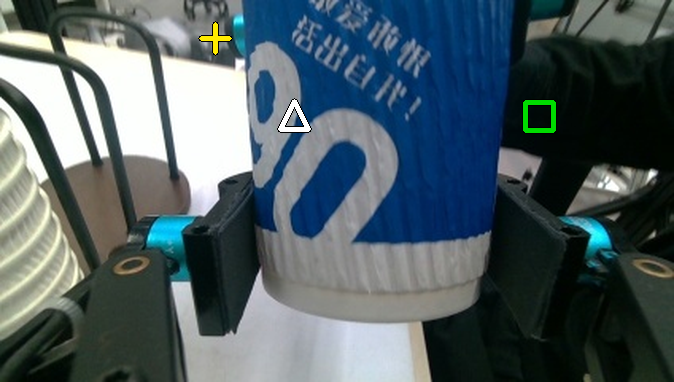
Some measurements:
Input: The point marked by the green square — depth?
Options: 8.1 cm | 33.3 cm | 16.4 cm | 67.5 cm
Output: 33.3 cm
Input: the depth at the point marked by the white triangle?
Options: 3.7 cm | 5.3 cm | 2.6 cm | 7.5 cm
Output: 7.5 cm
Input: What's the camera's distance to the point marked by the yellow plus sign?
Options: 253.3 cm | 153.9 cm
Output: 253.3 cm
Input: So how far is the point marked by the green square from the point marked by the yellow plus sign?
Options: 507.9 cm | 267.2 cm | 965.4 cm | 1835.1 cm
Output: 267.2 cm
